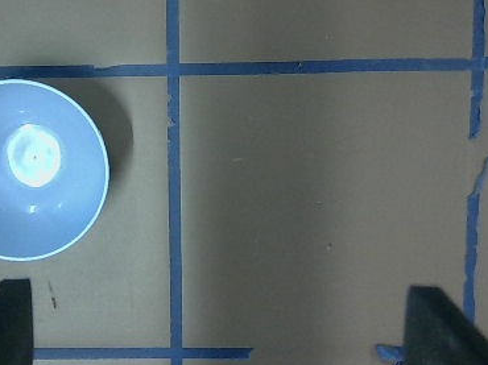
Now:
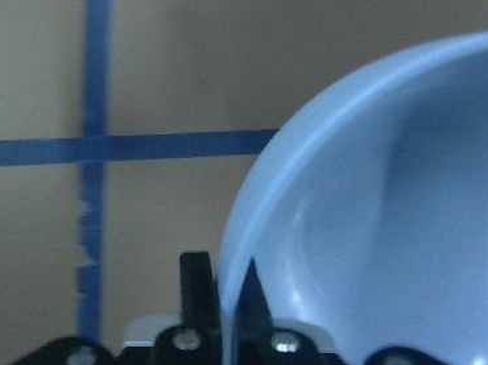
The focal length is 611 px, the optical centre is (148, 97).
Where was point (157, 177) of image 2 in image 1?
[210, 85]
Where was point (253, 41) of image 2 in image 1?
[259, 19]
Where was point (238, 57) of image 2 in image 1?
[251, 27]
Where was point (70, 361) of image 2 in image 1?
on the gripper
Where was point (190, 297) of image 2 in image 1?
on the gripper
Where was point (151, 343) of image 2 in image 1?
on the gripper
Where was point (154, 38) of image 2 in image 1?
[209, 18]
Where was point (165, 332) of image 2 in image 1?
on the gripper
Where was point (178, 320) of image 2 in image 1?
on the gripper
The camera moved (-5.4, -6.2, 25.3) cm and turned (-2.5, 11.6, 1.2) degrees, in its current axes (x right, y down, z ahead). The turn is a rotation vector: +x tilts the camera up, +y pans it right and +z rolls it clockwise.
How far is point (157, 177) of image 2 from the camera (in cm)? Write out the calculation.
In image 1: (210, 85)
Lens distortion: small
Corrected for the turn = (210, 85) rotated by (2.5, -11.6, -1.2) degrees = (85, 58)
Parallax in y = 58 − 177 = -119 px
Pixels from centre = 58 − 97 = -39 px
Depth = (focal length × move down − pixels from centre × move ahead) ÷ parallax = (611 × (-6.2) − (-39) × 25.3) ÷ (-119) = (-3788.2 − (-986.7)) ÷ (-119) = -2801.5 ÷ (-119) = 23.5 cm
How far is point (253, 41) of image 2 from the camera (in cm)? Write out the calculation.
In image 1: (259, 19)
Lens distortion: small
Corrected for the turn = (259, 19) rotated by (2.5, -11.6, -1.2) degrees = (132, -8)
Parallax in x = 132 − 253 = -121 px
Pixels from centre = 132 − 148 = -16 px
Depth = (focal length × move right − pixels from centre × move ahead) ÷ parallax = (611 × (-5.4) − (-16) × 25.3) ÷ (-121) = (-3299.4 − (-404.8)) ÷ (-121) = -2894.6 ÷ (-121) = 23.9 cm
